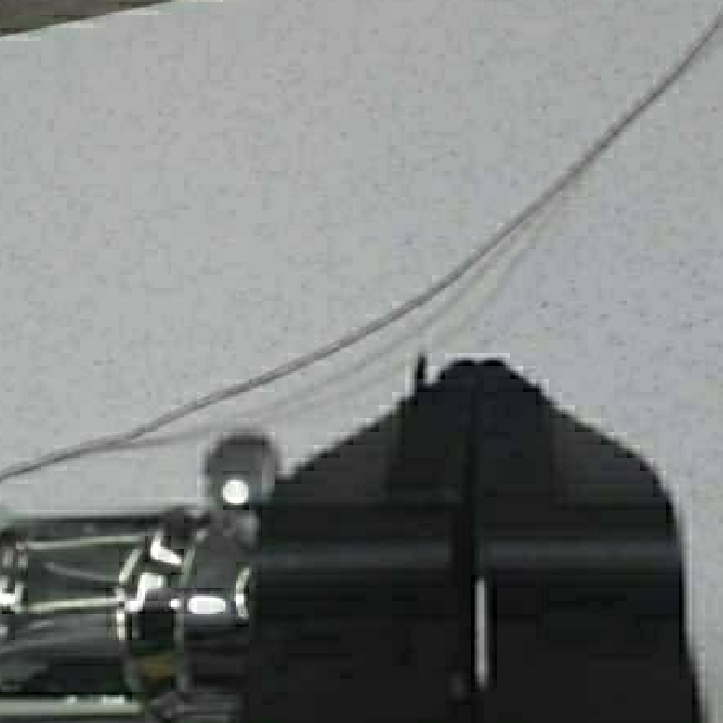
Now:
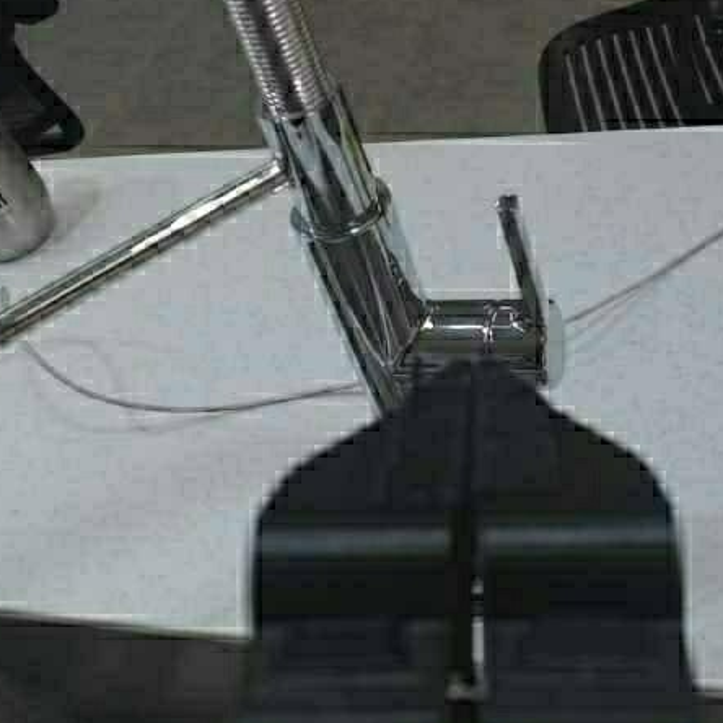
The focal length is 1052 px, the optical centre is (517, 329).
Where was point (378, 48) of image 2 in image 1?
out of view
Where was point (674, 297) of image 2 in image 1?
[599, 212]
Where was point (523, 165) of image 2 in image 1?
[346, 10]
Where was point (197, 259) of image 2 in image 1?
out of view
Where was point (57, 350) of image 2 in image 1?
out of view
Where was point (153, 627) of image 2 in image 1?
out of view
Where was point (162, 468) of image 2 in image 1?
out of view
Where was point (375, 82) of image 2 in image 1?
out of view
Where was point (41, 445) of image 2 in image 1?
out of view
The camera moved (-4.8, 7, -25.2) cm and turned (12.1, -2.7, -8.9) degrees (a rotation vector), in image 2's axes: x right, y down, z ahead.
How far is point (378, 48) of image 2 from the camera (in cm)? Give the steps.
In image 1: out of view, so can't triangulate
Estimated depth ≈ 255.8 cm
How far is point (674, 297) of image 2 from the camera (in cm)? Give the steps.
In image 1: (599, 212)
Lens distortion: small
Without the rotation = (599, 212) rotated by (-12.1, 2.7, 8.9) degrees = (649, 452)
Disparity in y = 452 - 297 = 155 px
Pixels from centre = 452 - 329 = 123 px
Depth = (focal length * move down - pixels from centre * move ahead) / disparity = (1052 * 7 - 123 * (-25.2)) / 155 = (7364 - (-3099.6)) / 155 = 10463.6 / 155 = 67.5 cm
